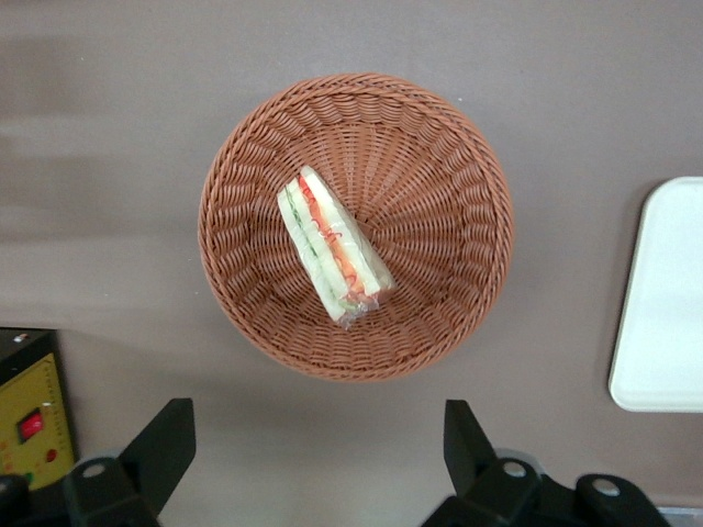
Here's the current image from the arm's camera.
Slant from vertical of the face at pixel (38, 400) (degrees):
0
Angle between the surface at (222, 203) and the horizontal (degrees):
61
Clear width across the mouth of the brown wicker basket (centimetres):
27
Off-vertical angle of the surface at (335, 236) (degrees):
47
